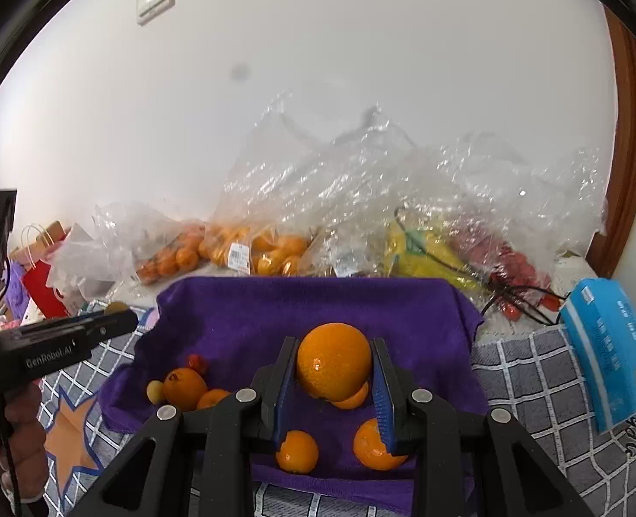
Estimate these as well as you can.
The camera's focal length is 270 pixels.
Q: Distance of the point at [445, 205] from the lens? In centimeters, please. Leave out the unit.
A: 26.1
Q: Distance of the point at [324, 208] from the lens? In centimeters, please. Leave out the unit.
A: 34.4
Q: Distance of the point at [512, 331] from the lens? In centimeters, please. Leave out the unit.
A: 22.4
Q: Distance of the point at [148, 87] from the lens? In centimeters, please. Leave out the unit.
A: 32.8
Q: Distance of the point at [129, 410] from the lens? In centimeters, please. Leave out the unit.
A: 18.7
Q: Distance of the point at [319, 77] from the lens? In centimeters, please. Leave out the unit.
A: 30.0
